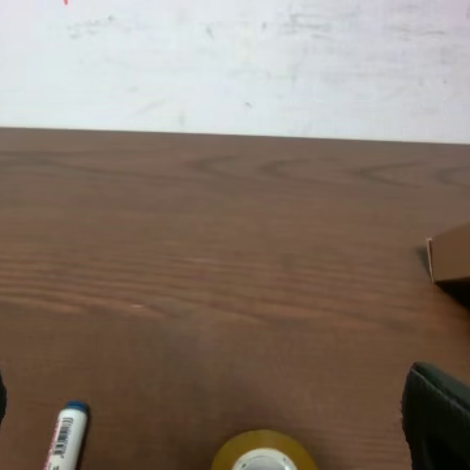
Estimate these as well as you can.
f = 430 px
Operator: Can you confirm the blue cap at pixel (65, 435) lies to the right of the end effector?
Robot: No.
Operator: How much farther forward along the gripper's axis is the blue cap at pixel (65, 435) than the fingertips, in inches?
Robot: 3.3
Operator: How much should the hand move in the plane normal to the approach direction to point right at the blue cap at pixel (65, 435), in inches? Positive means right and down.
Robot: [-2.7, 4.8]
